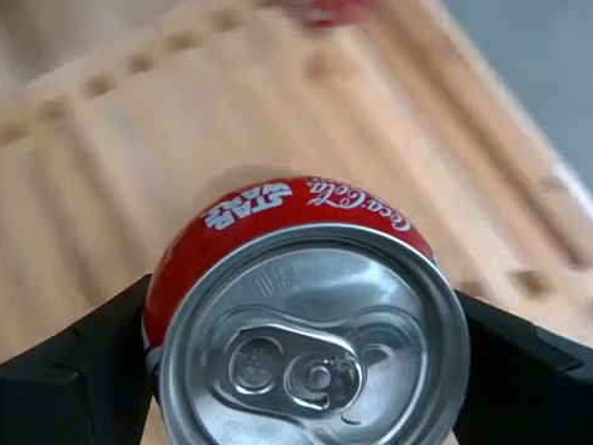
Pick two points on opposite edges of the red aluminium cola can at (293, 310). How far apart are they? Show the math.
Actual size ≈ 6.0 cm
Edge pixels: (143, 310), (462, 310)
Size in the image = 462 − 143 = 319 px
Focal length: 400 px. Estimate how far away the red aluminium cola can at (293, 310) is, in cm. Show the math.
Distance = focal length × actual size / size in the image = 400 × 6.0 / 319 = 7.5 cm
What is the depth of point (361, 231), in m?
0.07
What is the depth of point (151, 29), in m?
0.23
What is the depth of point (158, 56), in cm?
22.9
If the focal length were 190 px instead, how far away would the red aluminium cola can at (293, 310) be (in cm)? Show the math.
Distance = focal length × actual size / size in the image = 190 × 6.0 / 319 = 3.6 cm
